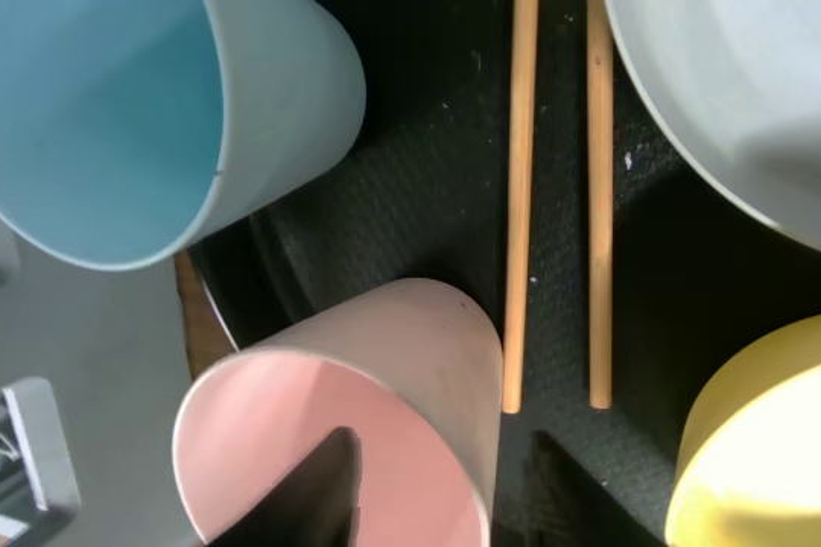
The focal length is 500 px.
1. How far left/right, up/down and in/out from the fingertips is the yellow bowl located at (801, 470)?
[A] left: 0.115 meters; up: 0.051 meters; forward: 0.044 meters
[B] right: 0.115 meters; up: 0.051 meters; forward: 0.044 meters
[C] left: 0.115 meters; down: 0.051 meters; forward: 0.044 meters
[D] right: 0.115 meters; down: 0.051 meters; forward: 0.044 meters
[D]
